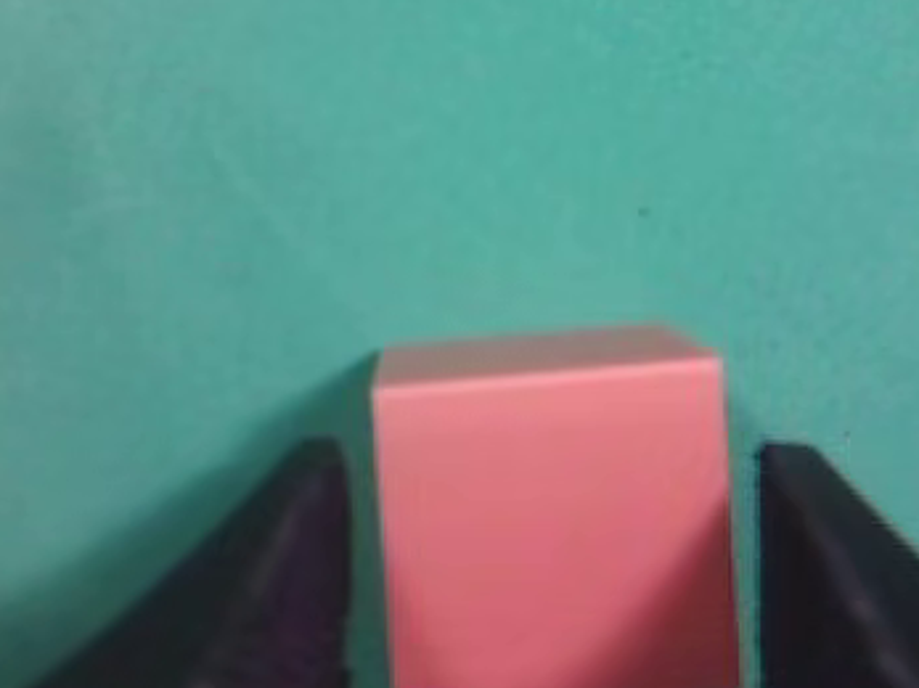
**Give the straight-line distance between the pink-topped cube block and the tool tip. Reply in plain English.**
1 centimetre from the fingertips.

